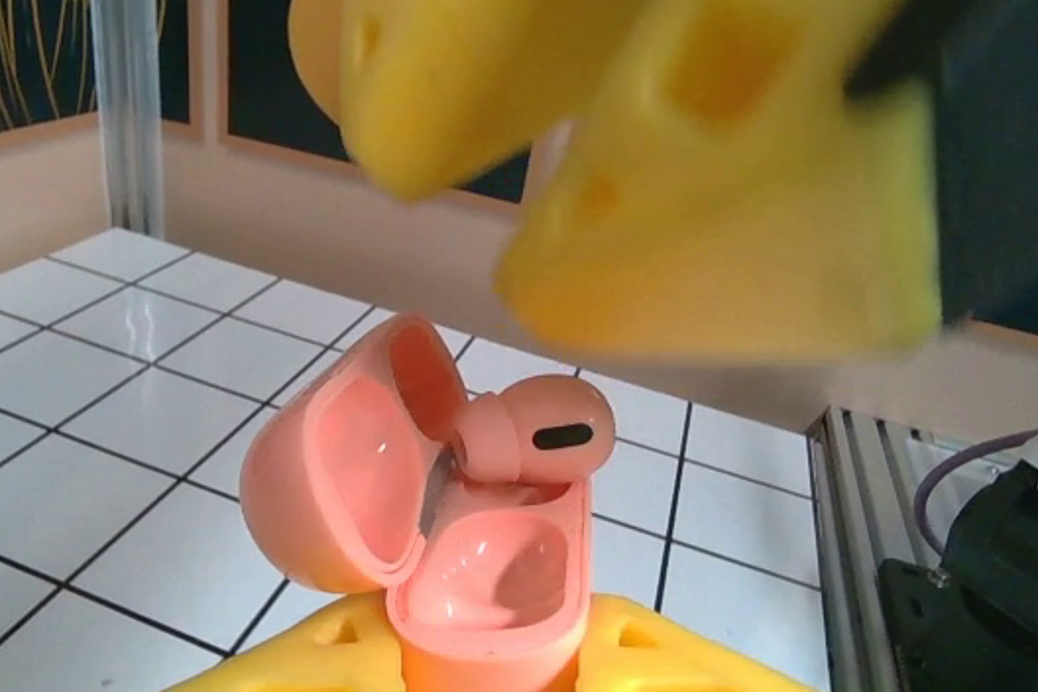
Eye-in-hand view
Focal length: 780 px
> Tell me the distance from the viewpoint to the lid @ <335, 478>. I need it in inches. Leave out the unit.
3.2
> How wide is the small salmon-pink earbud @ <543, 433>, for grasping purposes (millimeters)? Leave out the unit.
15
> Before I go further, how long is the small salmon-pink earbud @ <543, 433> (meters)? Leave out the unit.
0.021
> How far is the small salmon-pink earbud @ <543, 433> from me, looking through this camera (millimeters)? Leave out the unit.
104
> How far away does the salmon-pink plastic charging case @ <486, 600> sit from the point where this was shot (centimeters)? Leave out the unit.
8.9
